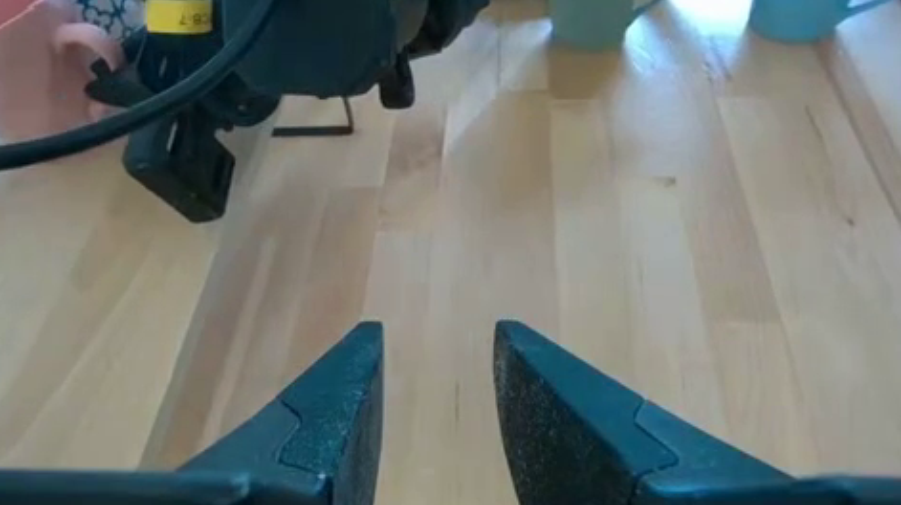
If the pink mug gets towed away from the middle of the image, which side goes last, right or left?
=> right
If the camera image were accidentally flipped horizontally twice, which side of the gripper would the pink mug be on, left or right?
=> left
